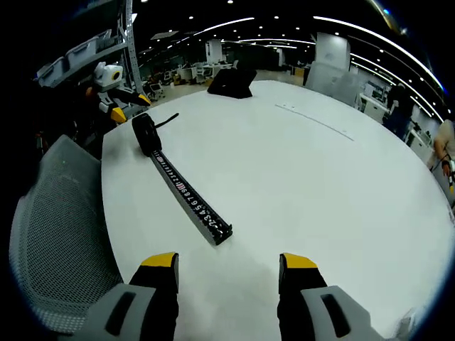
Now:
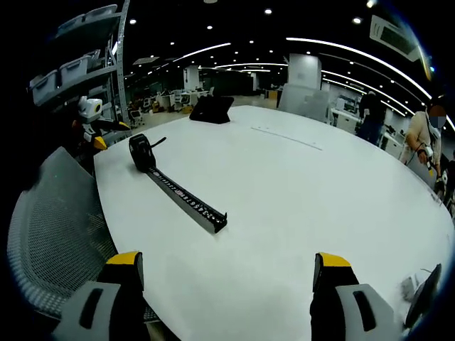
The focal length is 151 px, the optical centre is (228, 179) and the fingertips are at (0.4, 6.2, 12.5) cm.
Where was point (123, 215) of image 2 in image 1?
[121, 209]
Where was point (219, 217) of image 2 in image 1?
[223, 227]
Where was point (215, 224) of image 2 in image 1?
[217, 235]
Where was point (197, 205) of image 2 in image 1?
[200, 206]
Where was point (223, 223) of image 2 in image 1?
[227, 235]
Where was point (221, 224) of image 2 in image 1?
[224, 235]
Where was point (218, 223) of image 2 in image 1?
[221, 234]
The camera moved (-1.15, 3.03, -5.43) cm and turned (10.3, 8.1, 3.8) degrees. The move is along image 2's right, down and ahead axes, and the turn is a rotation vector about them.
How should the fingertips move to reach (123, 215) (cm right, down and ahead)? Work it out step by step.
In image 1: (121, 209)
Lens distortion: large, but it has little effect on this depth
Corrected for the turn = (121, 209) rotated by (-10.3, -8.1, -3.8) degrees = (80, 254)
Shift in x = 80 − 123 = -43 px
Pixels from centre = 80 − 228 = -148 px
Depth = (focal length × move right − pixels from centre × move ahead) / shift = (151 × (-1.15) − (-148) × (-5.43)) / (-43) = (-173.65 − 803.64) / (-43) = -977.29 / (-43) = 22.7 cm
Right of the camera ≈ -19.8 cm
Down from the camera ≈ 6.7 cm
Offset = (right, down, depth) − fingertips = (-19.8, 6.7, 22.7) − (0.4, 6.2, 12.5) = (-20.2, 0.5, 10.2) cm
Between the fingers? no
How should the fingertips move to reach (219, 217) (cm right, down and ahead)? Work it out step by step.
In image 1: (223, 227)
Lens distortion: small
Corrected for the turn = (223, 227) rotated by (-10.3, -8.1, -3.8) degrees = (205, 261)
Shift in y = 261 − 217 = 44 px
Pixels from centre = 261 − 179 = 82 px
Depth = (focal length × move down − pixels from centre × move ahead) / shift = (151 × 3.03 − 82 × (-5.43)) / 44 = (457.53 − (-445.26)) / 44 = 902.79 / 44 = 20.5 cm
Right of the camera ≈ -1.3 cm
Down from the camera ≈ 5.3 cm
Offset = (right, down, depth) − fingertips = (-1.3, 5.3, 20.5) − (0.4, 6.2, 12.5) = (-1.7, -0.9, 8.0) cm
Between the fingers? no
